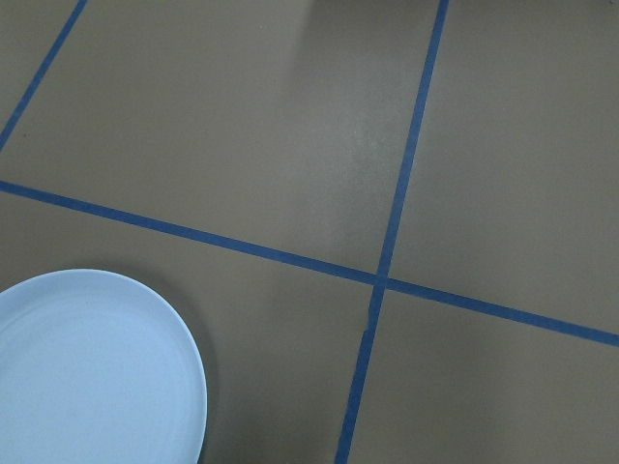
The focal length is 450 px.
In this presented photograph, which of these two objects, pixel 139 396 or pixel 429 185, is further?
pixel 429 185

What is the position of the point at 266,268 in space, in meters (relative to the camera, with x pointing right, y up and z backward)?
(-0.040, -0.034, -0.404)

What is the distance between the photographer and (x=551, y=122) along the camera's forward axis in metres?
0.450

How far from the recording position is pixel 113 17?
500mm

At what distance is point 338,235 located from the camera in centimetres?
41.3

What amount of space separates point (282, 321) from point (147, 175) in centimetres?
19.4

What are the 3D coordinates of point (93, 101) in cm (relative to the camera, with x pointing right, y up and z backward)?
(-22.5, 13.3, -46.3)

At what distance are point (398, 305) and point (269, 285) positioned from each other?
0.116m

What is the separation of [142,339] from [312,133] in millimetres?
248

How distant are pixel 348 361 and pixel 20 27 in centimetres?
50.6

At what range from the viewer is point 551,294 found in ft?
1.292

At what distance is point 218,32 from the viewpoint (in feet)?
1.613

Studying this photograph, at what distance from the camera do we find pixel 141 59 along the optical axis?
18.92 inches

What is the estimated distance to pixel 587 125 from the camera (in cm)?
44.8

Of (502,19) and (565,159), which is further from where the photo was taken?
(502,19)

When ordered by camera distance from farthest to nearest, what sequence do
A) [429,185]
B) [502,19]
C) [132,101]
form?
[502,19]
[132,101]
[429,185]

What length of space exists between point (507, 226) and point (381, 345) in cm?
16.2

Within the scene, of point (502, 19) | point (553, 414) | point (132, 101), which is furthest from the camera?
point (502, 19)

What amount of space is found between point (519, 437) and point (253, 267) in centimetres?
26.0

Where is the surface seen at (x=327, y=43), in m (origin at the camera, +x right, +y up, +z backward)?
(0.018, 0.204, -0.485)

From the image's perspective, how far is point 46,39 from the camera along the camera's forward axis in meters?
0.493

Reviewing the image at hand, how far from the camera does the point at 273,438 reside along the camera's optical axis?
0.358 meters

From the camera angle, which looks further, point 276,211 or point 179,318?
point 276,211
